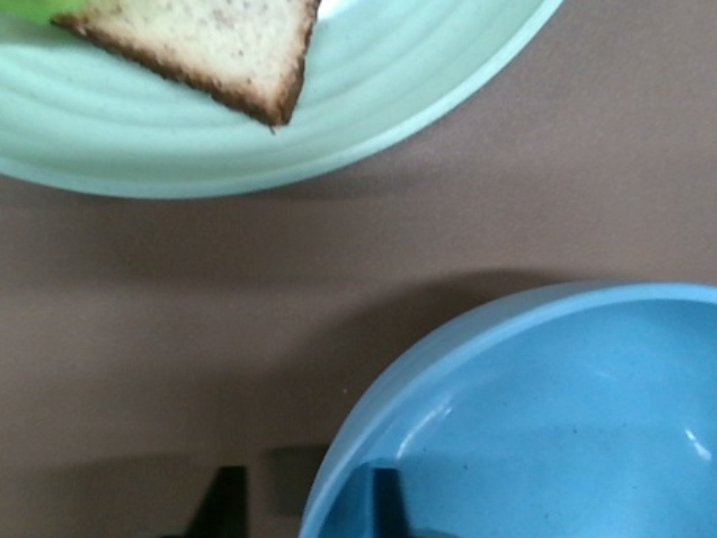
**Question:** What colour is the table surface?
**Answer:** The table surface is brown.

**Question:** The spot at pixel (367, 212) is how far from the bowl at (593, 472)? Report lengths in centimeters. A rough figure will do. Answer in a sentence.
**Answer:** The segment joining the bowl at (593, 472) and the spot at pixel (367, 212) has a length of 9 cm.

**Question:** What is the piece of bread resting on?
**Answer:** A plate

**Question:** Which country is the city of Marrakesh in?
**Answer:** Marrakesh is in Morocco.

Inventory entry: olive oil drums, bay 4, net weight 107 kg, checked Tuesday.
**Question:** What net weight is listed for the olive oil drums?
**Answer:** The listed net weight is 107 kg.

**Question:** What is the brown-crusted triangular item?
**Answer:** A piece of bread

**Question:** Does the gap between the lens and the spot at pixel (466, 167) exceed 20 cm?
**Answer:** no

